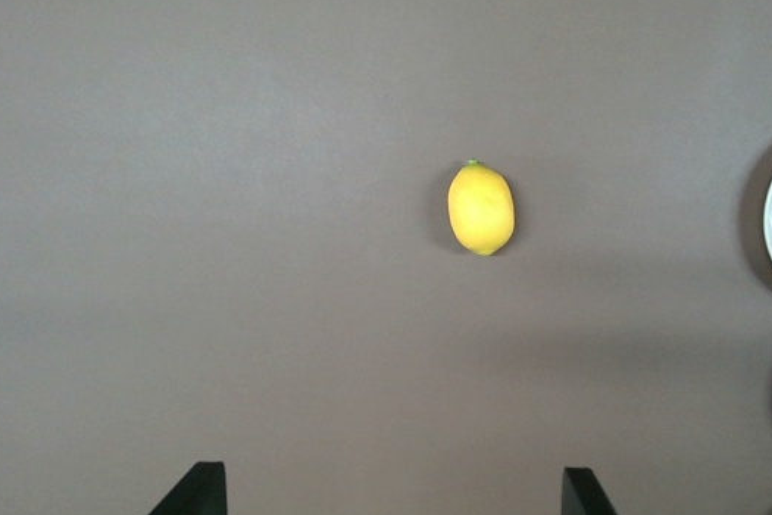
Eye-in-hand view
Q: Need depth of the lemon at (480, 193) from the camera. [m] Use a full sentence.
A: Seen from the camera, the lemon at (480, 193) lies at a depth of 0.530m.
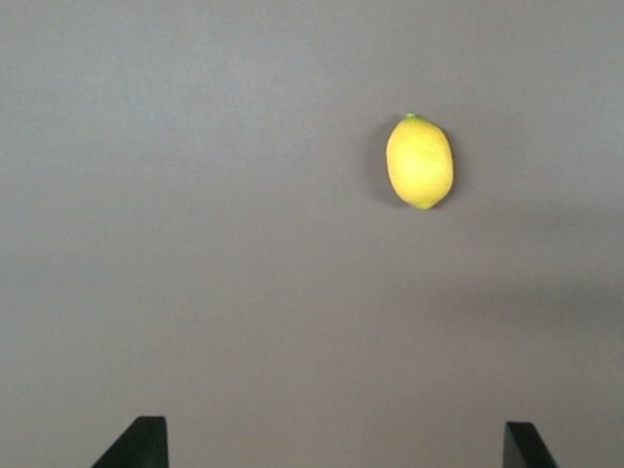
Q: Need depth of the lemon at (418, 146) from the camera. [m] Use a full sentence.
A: Seen from the camera, the lemon at (418, 146) lies at a depth of 0.527m.
